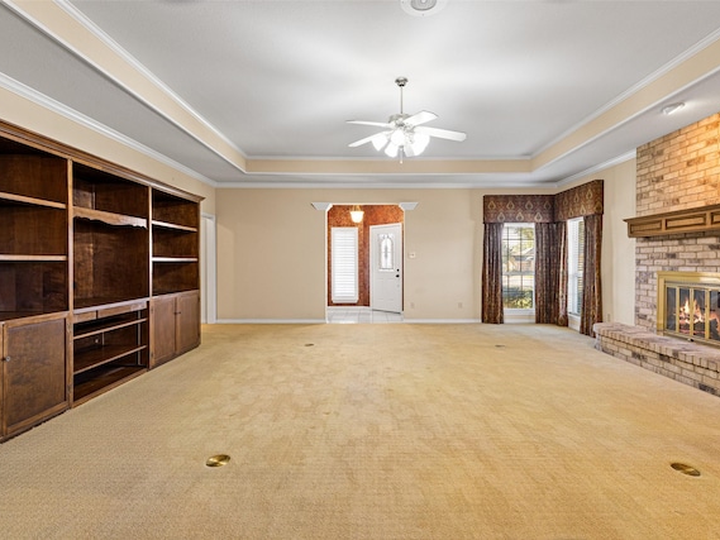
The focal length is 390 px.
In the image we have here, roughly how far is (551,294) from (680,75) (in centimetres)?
458

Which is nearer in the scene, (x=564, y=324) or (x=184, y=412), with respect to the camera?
(x=184, y=412)

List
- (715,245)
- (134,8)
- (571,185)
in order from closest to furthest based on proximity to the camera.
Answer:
1. (134,8)
2. (715,245)
3. (571,185)

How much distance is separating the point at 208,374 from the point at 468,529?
10.3 feet

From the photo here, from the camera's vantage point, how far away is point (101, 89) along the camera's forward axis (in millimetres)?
3328

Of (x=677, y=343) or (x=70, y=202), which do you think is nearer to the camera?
(x=70, y=202)

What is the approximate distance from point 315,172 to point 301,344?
2883 millimetres

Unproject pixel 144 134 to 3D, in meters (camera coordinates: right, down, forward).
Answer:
(-2.47, -1.56, 4.53)

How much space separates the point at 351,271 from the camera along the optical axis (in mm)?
9756

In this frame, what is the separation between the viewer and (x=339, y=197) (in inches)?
290

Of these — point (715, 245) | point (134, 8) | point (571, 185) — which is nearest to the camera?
point (134, 8)

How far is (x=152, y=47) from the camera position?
3140 millimetres

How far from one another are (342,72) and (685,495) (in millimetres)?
3806

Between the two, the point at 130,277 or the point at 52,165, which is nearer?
the point at 52,165

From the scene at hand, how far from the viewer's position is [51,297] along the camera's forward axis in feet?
10.2

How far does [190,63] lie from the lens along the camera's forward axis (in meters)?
3.41

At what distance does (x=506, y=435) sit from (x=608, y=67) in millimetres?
3282

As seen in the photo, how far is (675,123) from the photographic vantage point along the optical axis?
158 inches

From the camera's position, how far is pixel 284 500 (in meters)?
1.92

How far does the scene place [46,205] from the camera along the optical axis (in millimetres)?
2973

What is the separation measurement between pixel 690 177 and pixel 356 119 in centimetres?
381

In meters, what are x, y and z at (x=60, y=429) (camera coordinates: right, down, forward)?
(-2.10, 1.12, 2.78)

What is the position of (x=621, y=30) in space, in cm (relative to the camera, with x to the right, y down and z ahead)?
(196, -179, 282)
